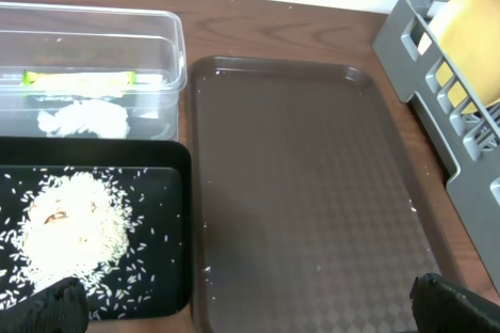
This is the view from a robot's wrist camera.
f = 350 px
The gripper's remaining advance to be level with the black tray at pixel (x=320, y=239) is 0.250 meters.
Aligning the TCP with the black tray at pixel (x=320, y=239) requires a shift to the right.
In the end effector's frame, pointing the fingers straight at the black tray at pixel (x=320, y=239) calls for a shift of 0.083 meters right and 0.171 meters down.
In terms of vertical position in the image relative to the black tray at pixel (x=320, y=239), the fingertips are further down.
